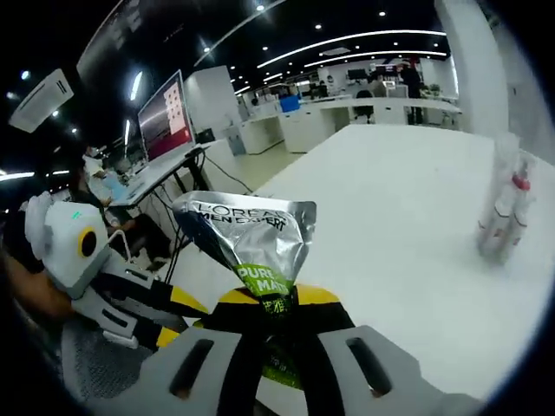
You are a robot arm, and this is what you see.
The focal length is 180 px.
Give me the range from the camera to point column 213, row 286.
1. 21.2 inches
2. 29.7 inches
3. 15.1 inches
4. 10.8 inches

4. 10.8 inches

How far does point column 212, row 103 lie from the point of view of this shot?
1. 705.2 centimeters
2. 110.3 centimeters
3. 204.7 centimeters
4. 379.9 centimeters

4. 379.9 centimeters

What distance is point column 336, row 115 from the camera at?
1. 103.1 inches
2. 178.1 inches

1. 103.1 inches

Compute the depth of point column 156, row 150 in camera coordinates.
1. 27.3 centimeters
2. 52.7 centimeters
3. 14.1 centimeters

2. 52.7 centimeters

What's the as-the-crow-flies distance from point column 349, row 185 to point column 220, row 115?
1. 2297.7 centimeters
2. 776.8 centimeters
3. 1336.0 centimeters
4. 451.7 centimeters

4. 451.7 centimeters

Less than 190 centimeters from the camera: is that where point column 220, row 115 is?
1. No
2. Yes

1. No

